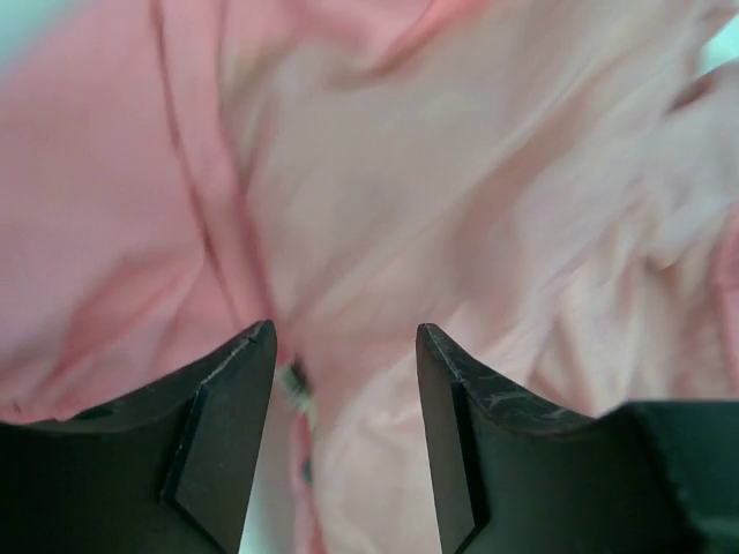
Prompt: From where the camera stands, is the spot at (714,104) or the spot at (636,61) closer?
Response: The spot at (636,61).

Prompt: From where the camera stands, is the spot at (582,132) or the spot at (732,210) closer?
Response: The spot at (582,132).

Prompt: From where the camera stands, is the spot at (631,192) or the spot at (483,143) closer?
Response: The spot at (483,143).

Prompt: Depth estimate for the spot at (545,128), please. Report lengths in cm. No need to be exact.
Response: 24 cm.

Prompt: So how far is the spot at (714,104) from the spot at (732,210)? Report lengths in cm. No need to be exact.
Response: 8 cm.

